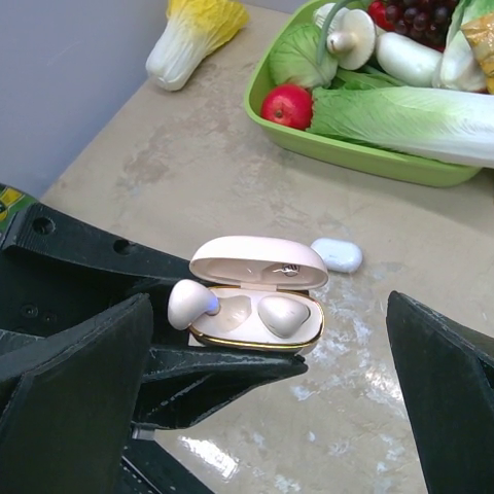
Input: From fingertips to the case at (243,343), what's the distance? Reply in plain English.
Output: Distance is 19 millimetres.
